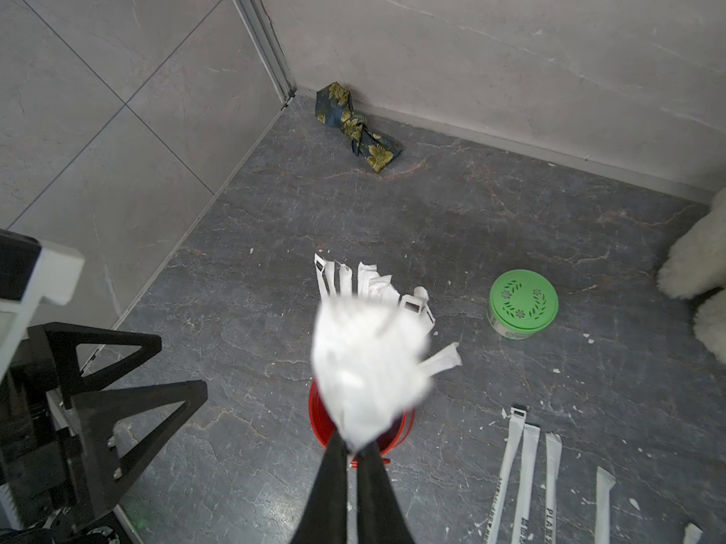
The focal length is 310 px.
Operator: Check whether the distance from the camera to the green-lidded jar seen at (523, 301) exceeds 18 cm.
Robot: yes
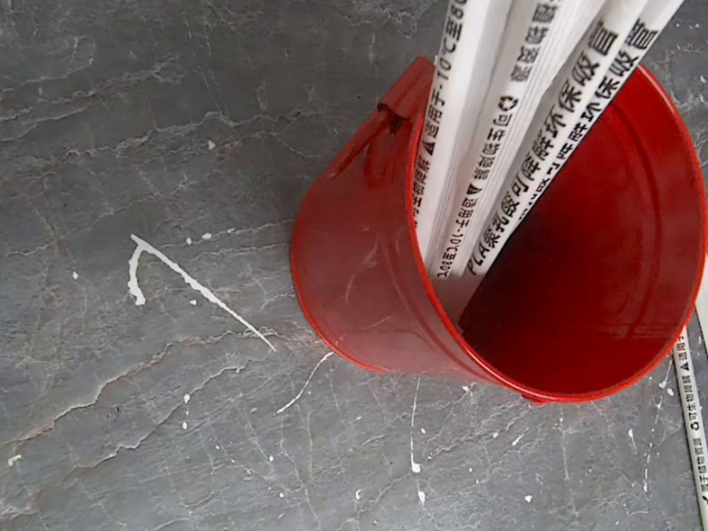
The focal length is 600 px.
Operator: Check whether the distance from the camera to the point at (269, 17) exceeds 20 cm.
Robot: yes
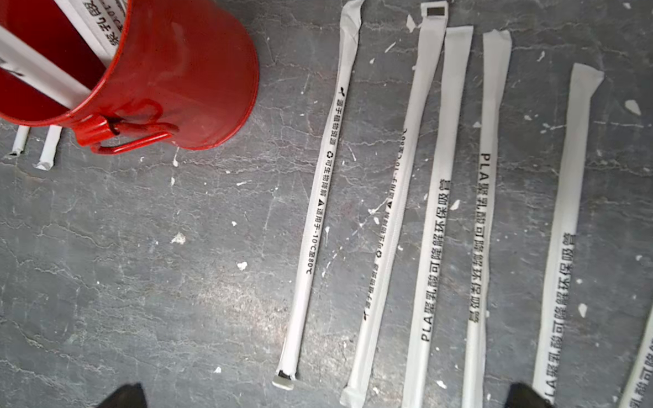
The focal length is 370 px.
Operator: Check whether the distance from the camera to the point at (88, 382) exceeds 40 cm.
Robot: no
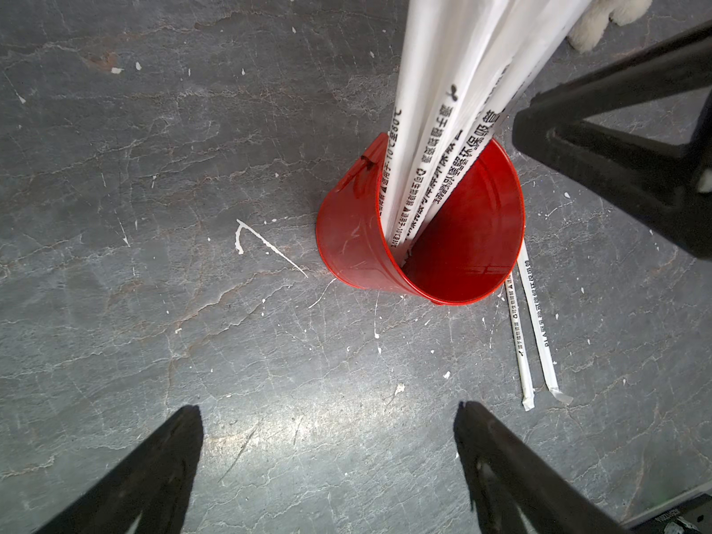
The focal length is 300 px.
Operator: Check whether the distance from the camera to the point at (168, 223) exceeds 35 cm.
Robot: no
